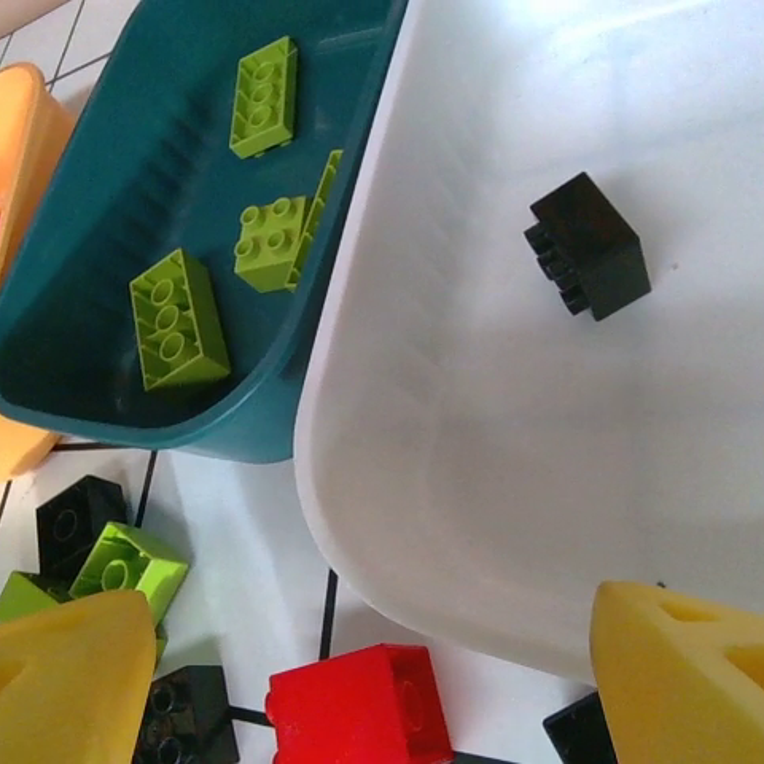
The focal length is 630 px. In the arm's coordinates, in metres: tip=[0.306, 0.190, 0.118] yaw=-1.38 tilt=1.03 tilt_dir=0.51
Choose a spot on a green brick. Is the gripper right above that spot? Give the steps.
Green brick: pixel (268, 72)
Spot straight below the gripper: (465, 644)
Offset right in the picture ≈ -0.095 m
Offset up in the picture ≈ 0.289 m
Picture right, in the arm's axes = (cos(yaw), sin(yaw)) = (cos(-1.38), sin(-1.38)) = (0.190, -0.982)
Picture up, in the arm's axes = (-sin(yaw), cos(yaw)) = (0.982, 0.190)
Move = offset right · picture right + offset up · picture up = -0.095 · (0.190, -0.982) + 0.289 · (0.982, 0.190) = (0.266, 0.148) m
New position = tip + move = (0.306, 0.190) + (0.266, 0.148) = (0.572, 0.338) m
Distance to move = √(0.266² + 0.148²) = 0.304 m
Lined up (within 0.02 m)? 0.304 ≥ 0.02, so no
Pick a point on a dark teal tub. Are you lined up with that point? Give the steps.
Dark teal tub: pixel (148, 183)
Spot straight below the gripper: (465, 644)
Offset right in the picture ≈ -0.154 m
Offset up in the picture ≈ 0.226 m
Picture right, in the arm's axes = (cos(yaw), sin(yaw)) = (cos(-1.38), sin(-1.38)) = (0.190, -0.982)
Picture up, in the arm's axes = (-sin(yaw), cos(yaw)) = (0.982, 0.190)
Move = offset right · picture right + offset up · picture up = -0.154 · (0.190, -0.982) + 0.226 · (0.982, 0.190) = (0.193, 0.194) m
New position = tip + move = (0.306, 0.190) + (0.193, 0.194) = (0.499, 0.384) m
Distance to move = √(0.193² + 0.194²) = 0.274 m
Lined up (within 0.02 m)? 0.274 ≥ 0.02, so no
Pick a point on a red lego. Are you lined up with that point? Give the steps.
Red lego: pixel (363, 707)
Spot straight below the gripper: (465, 644)
Offset right in the picture ≈ -0.042 m
Offset up in the picture ≈ -0.010 m
Picture right, in the arm's axes = (cos(yaw), sin(yaw)) = (cos(-1.38), sin(-1.38)) = (0.190, -0.982)
Picture up, in the arm's axes = (-sin(yaw), cos(yaw)) = (0.982, 0.190)
Move = offset right · picture right + offset up · picture up = -0.042 · (0.190, -0.982) + (-0.010) · (0.982, 0.190) = (-0.018, 0.039) m
New position = tip + move = (0.306, 0.190) + (-0.018, 0.039) = (0.288, 0.229) m
Distance to move = √((-0.018)² + 0.039²) = 0.043 m
Lined up (within 0.02 m)? 0.043 ≥ 0.02, so no
